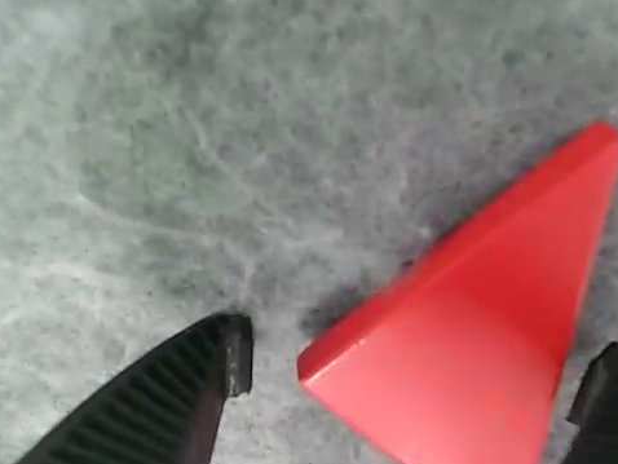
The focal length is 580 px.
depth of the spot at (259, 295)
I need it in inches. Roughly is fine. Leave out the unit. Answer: 5
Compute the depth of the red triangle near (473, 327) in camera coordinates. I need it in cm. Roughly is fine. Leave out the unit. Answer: 11
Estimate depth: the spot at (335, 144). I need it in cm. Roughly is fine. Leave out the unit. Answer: 10
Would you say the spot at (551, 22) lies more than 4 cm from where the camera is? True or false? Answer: true
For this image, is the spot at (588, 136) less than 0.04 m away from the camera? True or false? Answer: false
